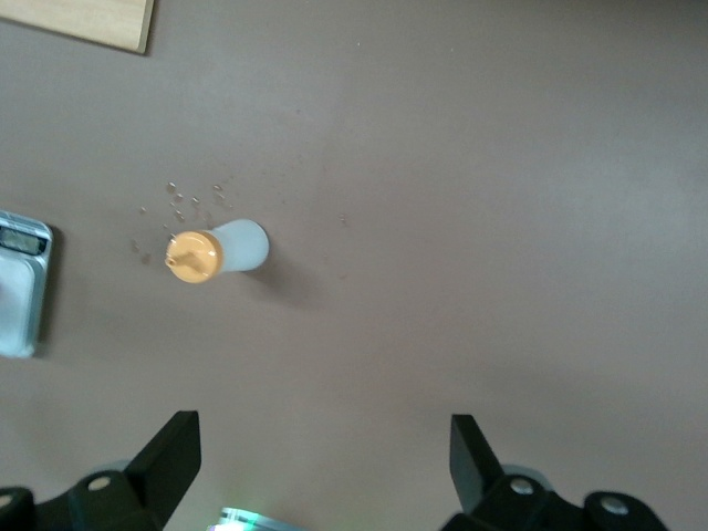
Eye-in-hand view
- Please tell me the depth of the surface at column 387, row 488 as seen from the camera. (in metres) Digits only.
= 0.626
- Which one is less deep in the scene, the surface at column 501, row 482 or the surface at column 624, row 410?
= surface at column 501, row 482
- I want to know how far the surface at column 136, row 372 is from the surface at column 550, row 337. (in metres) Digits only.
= 0.597
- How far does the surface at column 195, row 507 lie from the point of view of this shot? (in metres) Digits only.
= 0.657
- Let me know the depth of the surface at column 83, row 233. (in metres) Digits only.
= 0.614
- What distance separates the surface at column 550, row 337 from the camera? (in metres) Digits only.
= 0.577
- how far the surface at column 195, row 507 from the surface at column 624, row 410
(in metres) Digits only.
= 0.646
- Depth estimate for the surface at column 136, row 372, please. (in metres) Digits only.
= 0.635
